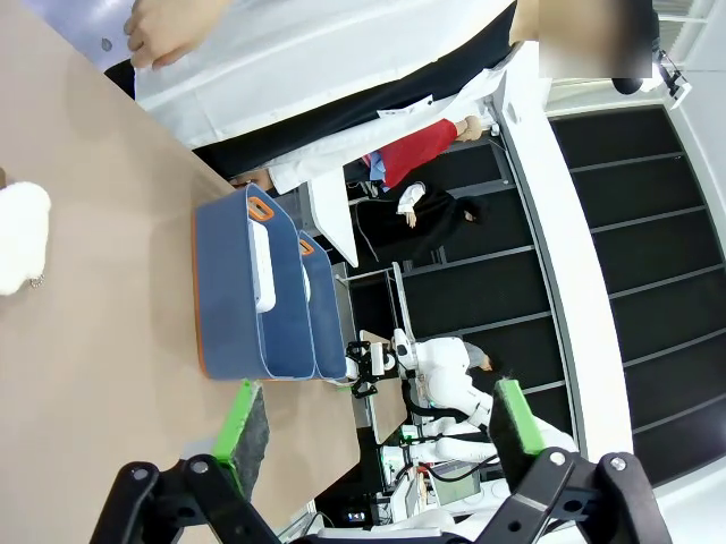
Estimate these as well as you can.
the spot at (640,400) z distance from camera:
3.24 meters
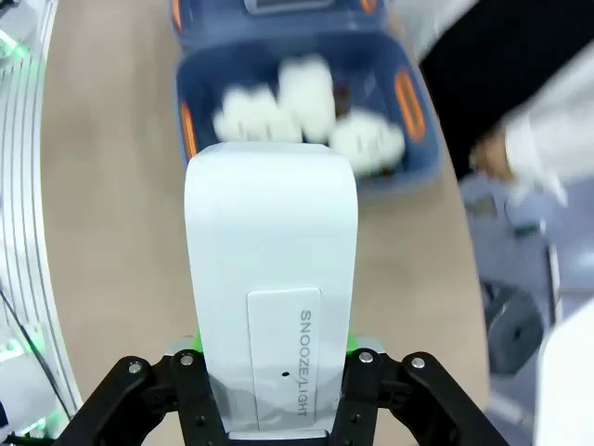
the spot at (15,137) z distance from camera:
0.51 meters
